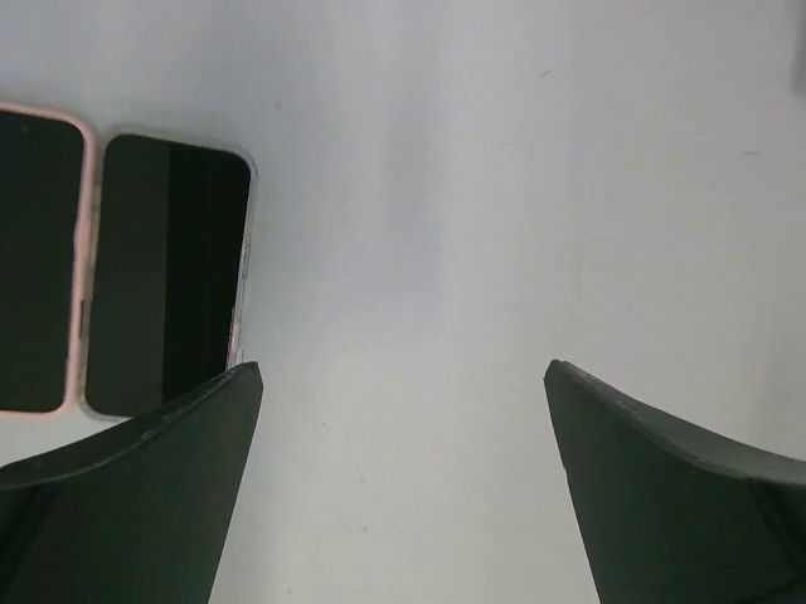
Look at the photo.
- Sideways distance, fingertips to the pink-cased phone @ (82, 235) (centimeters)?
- left by 15.4 centimeters
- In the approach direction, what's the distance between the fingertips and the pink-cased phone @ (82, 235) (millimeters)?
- 95 millimeters
